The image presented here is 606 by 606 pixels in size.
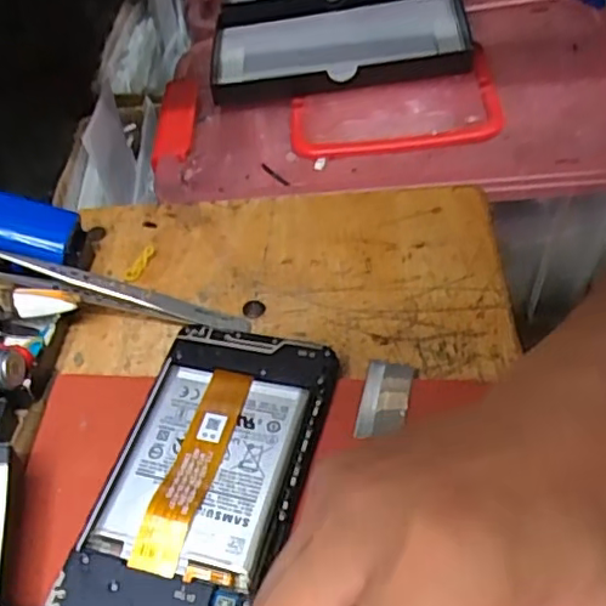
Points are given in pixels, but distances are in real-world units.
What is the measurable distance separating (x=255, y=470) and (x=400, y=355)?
89 mm

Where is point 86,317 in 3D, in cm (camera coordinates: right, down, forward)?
(-10.5, 0.7, 32.4)

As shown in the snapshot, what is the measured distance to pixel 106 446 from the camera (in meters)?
0.27

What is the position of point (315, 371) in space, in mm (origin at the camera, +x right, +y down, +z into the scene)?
(5, 29, 281)

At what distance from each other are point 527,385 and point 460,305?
0.399 ft

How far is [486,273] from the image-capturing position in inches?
13.06

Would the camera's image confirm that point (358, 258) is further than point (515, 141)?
No

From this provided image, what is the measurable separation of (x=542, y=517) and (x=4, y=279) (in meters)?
0.26

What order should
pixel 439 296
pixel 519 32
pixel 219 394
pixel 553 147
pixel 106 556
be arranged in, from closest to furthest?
pixel 106 556 → pixel 219 394 → pixel 439 296 → pixel 553 147 → pixel 519 32

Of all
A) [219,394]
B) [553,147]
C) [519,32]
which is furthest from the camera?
[519,32]

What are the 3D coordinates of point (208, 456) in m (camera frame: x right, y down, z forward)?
(-0.036, 0.059, 0.253)

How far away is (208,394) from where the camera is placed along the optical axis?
273 millimetres

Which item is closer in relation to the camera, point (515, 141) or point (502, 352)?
point (502, 352)

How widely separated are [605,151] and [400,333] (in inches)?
8.28

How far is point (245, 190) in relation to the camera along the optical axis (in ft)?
1.46

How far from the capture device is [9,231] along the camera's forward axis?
31.5cm

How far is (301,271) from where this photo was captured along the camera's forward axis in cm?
34.1

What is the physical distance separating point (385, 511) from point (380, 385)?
0.13m

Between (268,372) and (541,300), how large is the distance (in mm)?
294

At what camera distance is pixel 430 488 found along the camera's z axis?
0.16 m

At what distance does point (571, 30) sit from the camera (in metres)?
0.51

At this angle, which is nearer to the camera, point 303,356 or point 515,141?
point 303,356

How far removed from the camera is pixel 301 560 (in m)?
0.17
